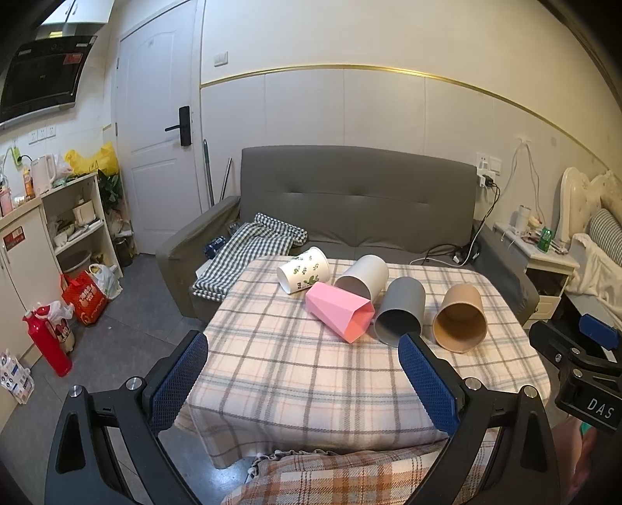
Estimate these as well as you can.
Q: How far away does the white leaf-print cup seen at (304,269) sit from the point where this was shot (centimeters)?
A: The white leaf-print cup seen at (304,269) has a depth from the camera of 41.8 centimeters.
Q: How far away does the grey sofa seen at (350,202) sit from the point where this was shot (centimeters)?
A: The grey sofa seen at (350,202) has a depth from the camera of 102.7 centimeters.
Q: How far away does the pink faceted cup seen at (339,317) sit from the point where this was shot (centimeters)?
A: The pink faceted cup seen at (339,317) has a depth from the camera of 31.7 centimeters.
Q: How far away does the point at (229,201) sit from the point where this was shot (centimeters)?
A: The point at (229,201) has a depth from the camera of 114.7 centimeters.
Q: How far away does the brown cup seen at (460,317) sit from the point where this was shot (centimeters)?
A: The brown cup seen at (460,317) has a depth from the camera of 34.4 centimeters.
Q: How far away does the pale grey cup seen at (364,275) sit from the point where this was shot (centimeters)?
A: The pale grey cup seen at (364,275) has a depth from the camera of 36.6 centimeters.
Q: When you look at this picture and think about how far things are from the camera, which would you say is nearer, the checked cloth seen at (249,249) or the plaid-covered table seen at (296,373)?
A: Of the two, the checked cloth seen at (249,249) and the plaid-covered table seen at (296,373), the one nearest the camera is the plaid-covered table.
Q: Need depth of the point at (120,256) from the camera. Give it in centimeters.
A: The camera sees the point at (120,256) at a depth of 150.4 centimeters.
